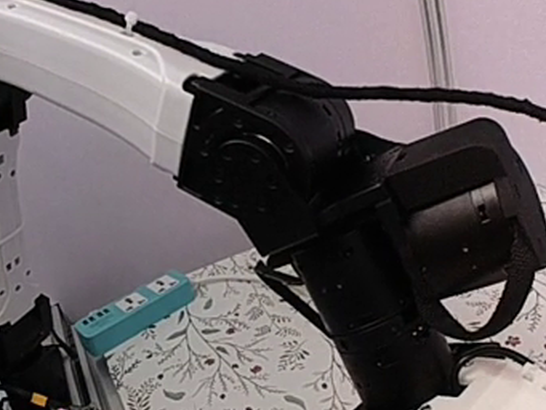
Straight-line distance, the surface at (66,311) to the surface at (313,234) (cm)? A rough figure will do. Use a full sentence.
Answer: A straight line from the surface at (66,311) to the surface at (313,234) would be 63 centimetres long.
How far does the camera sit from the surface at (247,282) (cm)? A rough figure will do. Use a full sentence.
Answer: The distance from the camera to the surface at (247,282) comes out to 72 centimetres.
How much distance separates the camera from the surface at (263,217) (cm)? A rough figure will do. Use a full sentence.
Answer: Seen from the camera, the surface at (263,217) lies at a depth of 25 centimetres.
